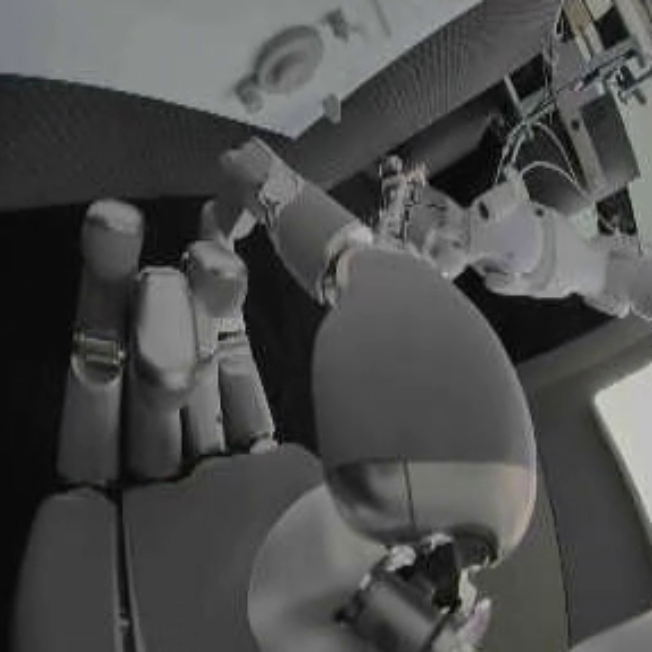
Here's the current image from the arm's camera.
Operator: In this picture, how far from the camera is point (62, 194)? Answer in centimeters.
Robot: ~20.9 centimetres
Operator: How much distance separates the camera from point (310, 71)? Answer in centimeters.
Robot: ~22.3 centimetres
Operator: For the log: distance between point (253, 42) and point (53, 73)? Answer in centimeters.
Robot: ~14.0 centimetres
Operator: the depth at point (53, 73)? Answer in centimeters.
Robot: ~10.1 centimetres
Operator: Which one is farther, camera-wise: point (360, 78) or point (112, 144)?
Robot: point (360, 78)
